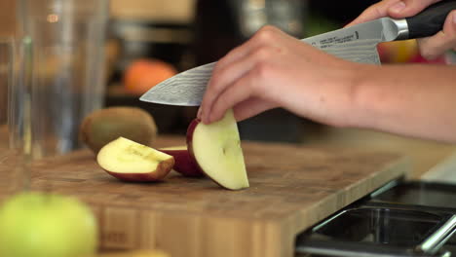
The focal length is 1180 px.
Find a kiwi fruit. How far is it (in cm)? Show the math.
Pixel: (117, 127)
Opposite edges: (79, 129), (155, 124)
Size in pixels = √((155 - 79)² + (129 - 124)²) = 76 px
Physical size ≈ 6.8 cm
Depth = focal length × physical size / size in pixels = 1180 × 6.8 / 76 = 105.6 cm
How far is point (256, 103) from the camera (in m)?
0.943
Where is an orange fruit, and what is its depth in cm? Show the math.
Pixel: (146, 75)
Opposite edges: (124, 83), (172, 66)
Size in pixels = √((172 - 124)² + (83 - 66)²) = 51 px
Physical size ≈ 7.7 cm
Depth = focal length × physical size / size in pixels = 1180 × 7.7 / 51 = 178.2 cm
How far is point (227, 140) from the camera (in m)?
0.942
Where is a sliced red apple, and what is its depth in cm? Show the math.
Pixel: (218, 151)
Opposite edges: (197, 119), (238, 189)
Size in pixels = √((238 - 197)² + (189 - 119)²) = 81 px
Physical size ≈ 6.4 cm
Depth = focal length × physical size / size in pixels = 1180 × 6.4 / 81 = 93.2 cm
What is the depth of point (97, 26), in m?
1.280
